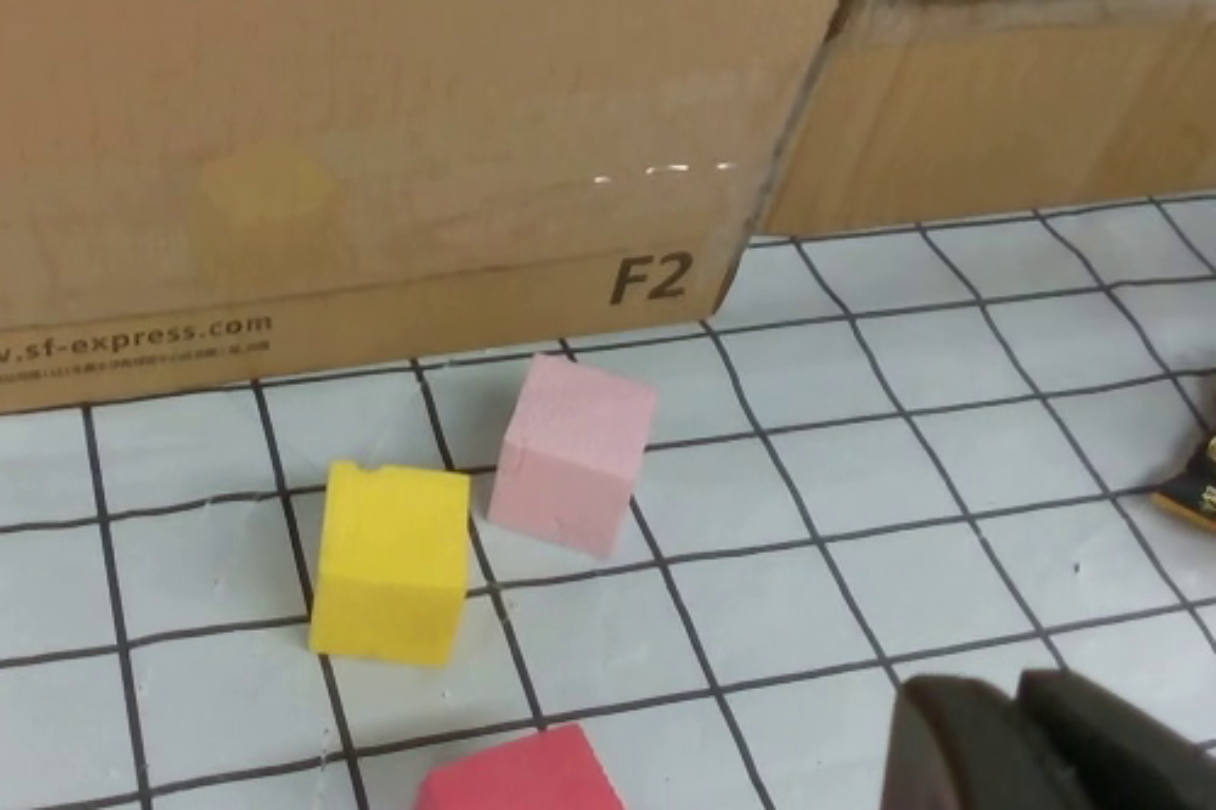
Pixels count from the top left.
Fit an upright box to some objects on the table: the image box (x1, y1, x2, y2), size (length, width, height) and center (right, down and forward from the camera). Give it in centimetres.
- yellow cube: [309, 462, 469, 666]; [3.7, 3.6, 3.7]; [-5.7, 4.4, 38.0] cm
- pink cube: [489, 355, 657, 557]; [3.7, 3.7, 3.7]; [-1.1, 1.7, 42.0] cm

